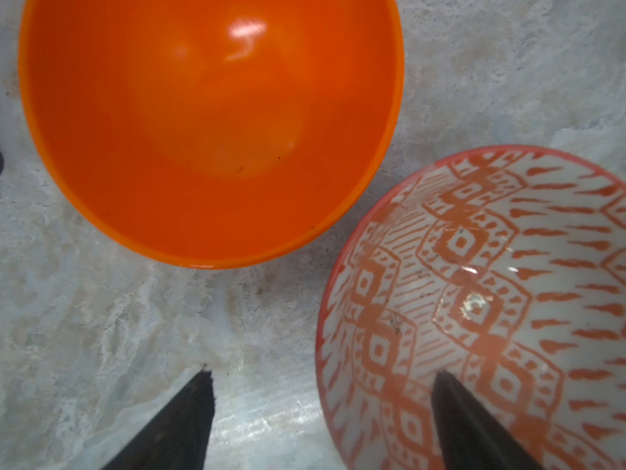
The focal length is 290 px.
How far sideways must you move the gripper to be aligned with the red-orange patterned bowl near (x=511, y=274)? Round it. -> right 8 cm
How far sideways must you move the gripper to be aligned with the plain orange bowl near (x=211, y=83)? Round it. -> left 5 cm
Estimate the vertical offset, in the tool frame, from the end-effector axis to the plain orange bowl near (x=211, y=83). Round it. -> up 8 cm
depth from camera for the plain orange bowl near (x=211, y=83)
Round it. -> 12 cm
